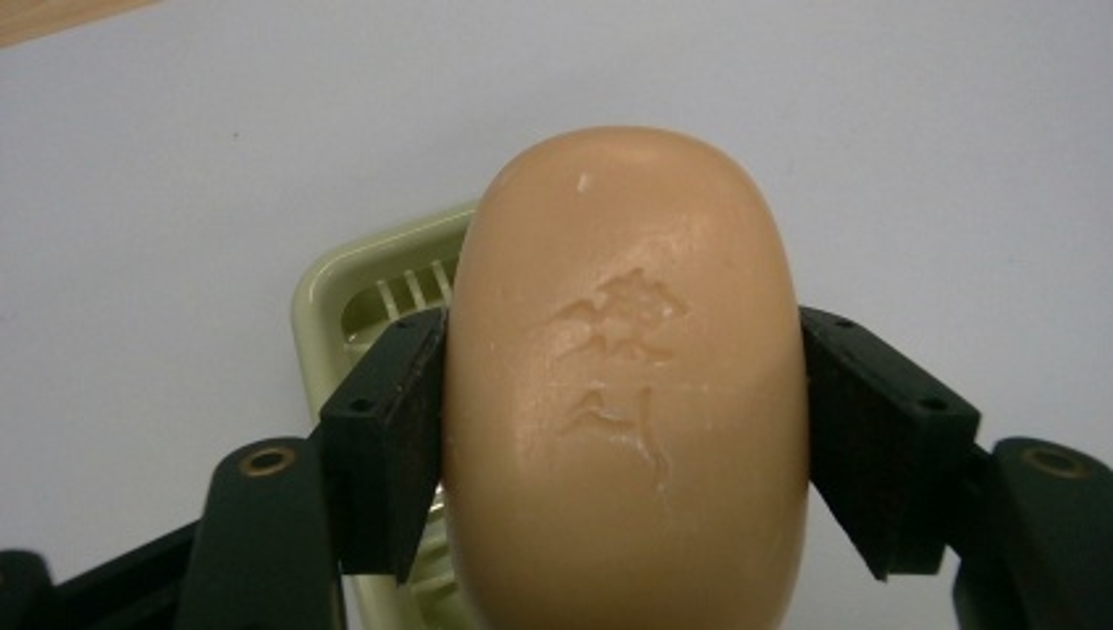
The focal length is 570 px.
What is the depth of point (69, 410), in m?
0.179
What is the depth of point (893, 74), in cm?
22.8
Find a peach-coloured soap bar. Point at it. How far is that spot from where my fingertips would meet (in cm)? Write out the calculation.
Where the fingertips would meet: pixel (605, 353), depth ≈ 11.4 cm
Peach-coloured soap bar: pixel (628, 400), depth ≈ 7.5 cm
Forward = object depth − fingertip depth = 7.5 − 11.4 = -3.9 cm
Right of the fingertips ≈ 0.0 cm
Down from the fingertips ≈ 0.4 cm
Distance = √(forward² + right² + down²) = √((-3.9)² + 0.0² + 0.4²) = 3.9 cm
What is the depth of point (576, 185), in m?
0.085
